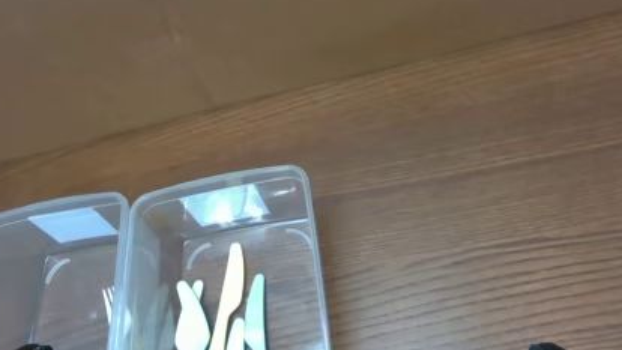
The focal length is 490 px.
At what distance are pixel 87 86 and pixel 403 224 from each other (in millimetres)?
414

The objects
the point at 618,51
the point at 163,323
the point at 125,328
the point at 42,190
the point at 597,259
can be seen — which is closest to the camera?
the point at 125,328

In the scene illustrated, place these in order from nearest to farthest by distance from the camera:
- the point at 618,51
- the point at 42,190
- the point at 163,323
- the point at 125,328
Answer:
1. the point at 125,328
2. the point at 163,323
3. the point at 618,51
4. the point at 42,190

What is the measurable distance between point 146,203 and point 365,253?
232 mm

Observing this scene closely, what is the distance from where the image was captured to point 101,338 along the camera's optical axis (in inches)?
20.75

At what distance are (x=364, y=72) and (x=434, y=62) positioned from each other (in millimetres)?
88

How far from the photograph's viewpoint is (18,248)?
546 millimetres

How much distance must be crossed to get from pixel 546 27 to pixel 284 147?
0.347 meters

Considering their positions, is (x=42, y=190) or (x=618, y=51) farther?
(x=42, y=190)

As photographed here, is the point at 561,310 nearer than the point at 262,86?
Yes

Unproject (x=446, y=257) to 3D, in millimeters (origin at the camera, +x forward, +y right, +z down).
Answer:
(493, 135, 83)

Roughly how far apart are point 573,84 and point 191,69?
0.440 metres

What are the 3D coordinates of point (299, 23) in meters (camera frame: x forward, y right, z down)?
(0.550, -0.013, -0.170)

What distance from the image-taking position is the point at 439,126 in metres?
0.570

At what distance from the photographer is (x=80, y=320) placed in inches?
21.39

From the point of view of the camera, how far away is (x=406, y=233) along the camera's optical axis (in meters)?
0.514

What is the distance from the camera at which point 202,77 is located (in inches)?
23.76

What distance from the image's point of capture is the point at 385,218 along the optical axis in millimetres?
528

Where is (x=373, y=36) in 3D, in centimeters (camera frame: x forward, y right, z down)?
(58.2, 7.3, -16.2)

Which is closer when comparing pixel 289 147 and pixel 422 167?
pixel 422 167

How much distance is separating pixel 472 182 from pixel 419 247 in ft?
0.303

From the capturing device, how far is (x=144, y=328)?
0.485 m

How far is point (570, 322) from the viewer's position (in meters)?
0.441
